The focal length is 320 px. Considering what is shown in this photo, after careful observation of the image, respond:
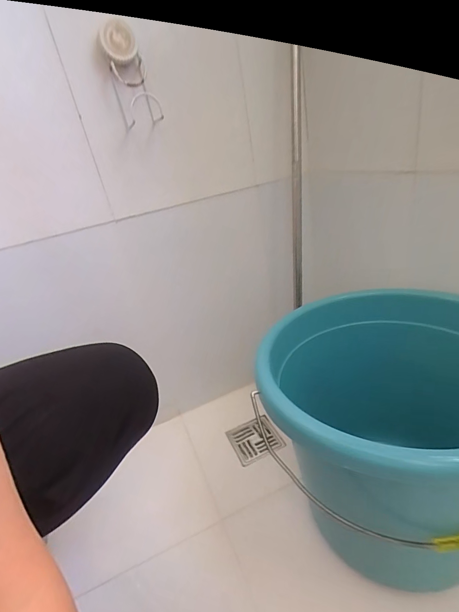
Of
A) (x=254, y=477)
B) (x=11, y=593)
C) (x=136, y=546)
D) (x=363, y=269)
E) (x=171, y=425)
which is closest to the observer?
(x=11, y=593)

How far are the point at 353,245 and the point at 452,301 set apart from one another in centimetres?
43.4

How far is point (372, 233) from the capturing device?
0.796m

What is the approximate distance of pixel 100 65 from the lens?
1.700 ft

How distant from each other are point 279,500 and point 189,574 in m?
0.186

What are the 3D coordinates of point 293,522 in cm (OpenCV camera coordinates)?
(10.8, 36.7, 54.8)

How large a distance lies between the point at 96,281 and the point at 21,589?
522 millimetres

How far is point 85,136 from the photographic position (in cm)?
54.3

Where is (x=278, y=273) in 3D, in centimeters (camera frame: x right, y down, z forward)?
(12.7, -8.4, 83.4)

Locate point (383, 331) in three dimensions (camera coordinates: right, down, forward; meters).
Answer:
(0.258, 0.043, 0.543)

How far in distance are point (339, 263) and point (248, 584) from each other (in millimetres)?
761

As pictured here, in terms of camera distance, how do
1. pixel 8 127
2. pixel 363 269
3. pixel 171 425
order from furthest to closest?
pixel 363 269, pixel 171 425, pixel 8 127

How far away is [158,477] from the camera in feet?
2.260

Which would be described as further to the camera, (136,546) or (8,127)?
(136,546)

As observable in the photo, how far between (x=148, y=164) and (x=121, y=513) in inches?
26.41

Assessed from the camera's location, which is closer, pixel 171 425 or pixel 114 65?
pixel 114 65

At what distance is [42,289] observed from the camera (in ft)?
2.074

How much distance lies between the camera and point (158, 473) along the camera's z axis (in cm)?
69.7

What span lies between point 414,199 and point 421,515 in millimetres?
509

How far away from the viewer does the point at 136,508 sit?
24.55 inches

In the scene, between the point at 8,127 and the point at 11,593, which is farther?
the point at 8,127

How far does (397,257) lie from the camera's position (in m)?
0.808

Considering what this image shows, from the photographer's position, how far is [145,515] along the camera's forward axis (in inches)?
23.96
